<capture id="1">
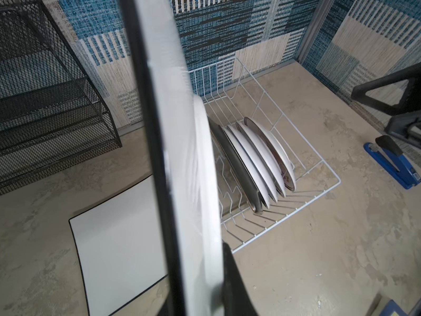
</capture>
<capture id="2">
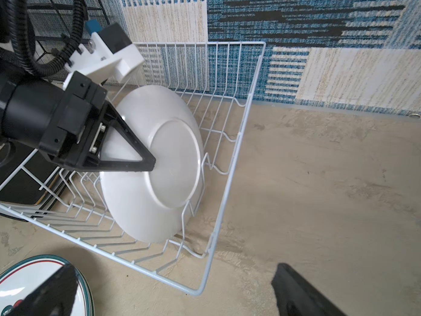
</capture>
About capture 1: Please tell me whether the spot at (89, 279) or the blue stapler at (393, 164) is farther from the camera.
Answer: the blue stapler at (393, 164)
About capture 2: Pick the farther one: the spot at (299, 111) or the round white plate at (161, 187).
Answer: the spot at (299, 111)
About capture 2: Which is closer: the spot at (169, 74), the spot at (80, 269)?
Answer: the spot at (80, 269)
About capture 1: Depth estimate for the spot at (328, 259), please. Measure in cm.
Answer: roughly 42.7 centimetres
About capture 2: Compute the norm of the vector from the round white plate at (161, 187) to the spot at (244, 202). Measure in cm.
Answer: roughly 17.1 centimetres
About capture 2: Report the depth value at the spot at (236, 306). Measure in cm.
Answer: roughly 27.9 centimetres
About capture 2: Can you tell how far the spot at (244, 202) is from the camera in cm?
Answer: roughly 36.5 centimetres
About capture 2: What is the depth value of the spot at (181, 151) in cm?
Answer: roughly 27.7 centimetres
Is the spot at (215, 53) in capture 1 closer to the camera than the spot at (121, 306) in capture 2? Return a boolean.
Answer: false
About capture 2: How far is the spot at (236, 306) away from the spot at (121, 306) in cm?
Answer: roughly 16.3 centimetres
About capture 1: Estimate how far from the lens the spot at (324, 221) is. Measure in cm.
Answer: roughly 46.5 centimetres
